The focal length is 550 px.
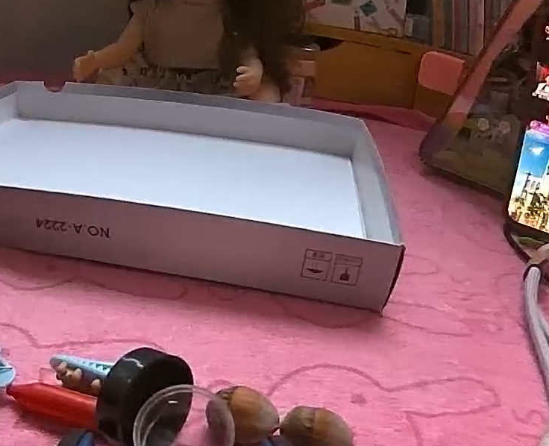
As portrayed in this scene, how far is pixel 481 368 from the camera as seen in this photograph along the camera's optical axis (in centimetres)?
23.4

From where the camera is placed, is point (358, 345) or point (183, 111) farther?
point (183, 111)

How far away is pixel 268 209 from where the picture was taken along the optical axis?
0.340 meters

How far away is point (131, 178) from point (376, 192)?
156 millimetres

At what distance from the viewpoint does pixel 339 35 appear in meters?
0.596

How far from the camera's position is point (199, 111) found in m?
0.451

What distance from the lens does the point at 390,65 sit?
60.5cm

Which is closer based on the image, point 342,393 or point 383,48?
point 342,393

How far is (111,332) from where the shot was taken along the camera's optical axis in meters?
0.217

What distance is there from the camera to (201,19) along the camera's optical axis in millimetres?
517

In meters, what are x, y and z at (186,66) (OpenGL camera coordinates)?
(-0.082, 0.157, -0.536)

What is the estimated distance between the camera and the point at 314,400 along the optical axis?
0.656 feet

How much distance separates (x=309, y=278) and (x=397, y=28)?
0.443m

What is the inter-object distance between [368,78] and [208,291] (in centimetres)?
42.9

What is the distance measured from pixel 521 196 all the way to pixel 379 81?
27.5 centimetres

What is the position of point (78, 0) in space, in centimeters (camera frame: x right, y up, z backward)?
(-21.2, 26.4, -57.9)

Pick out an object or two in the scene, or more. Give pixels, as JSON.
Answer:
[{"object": "clear half-sphere", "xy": [184, 439]}]

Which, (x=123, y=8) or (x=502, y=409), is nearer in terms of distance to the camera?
(x=502, y=409)
